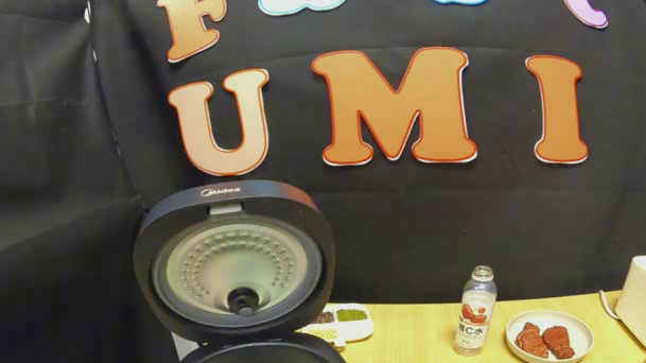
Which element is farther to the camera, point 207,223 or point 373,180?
point 373,180

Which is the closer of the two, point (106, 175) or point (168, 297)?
point (168, 297)

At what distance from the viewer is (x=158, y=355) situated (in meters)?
1.01

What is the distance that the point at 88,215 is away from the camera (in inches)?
31.24

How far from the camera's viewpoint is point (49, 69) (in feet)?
2.43

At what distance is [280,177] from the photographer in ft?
2.83

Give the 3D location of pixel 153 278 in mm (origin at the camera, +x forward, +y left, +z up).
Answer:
(341, 196, -124)

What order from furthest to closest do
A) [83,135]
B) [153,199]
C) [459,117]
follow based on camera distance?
[153,199] → [83,135] → [459,117]

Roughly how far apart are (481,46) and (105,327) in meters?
1.32

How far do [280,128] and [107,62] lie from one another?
0.74 m

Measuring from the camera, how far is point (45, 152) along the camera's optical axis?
2.241 feet

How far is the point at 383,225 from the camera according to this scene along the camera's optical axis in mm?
789

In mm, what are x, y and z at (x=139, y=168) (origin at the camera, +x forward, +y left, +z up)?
(1031, 614, 70)

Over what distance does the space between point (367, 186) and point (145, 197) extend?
758mm

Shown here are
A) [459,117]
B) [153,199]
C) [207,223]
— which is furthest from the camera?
[153,199]

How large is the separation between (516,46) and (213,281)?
2.664 ft

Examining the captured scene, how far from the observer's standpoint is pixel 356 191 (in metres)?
0.80

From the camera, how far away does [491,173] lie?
698 millimetres

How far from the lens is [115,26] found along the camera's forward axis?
93.9 cm

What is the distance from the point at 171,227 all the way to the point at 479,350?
22.75 inches

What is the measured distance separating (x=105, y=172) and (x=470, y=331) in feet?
3.58

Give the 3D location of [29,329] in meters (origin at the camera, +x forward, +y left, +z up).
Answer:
(0.498, 0.686, -0.368)

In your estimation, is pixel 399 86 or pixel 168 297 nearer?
pixel 168 297
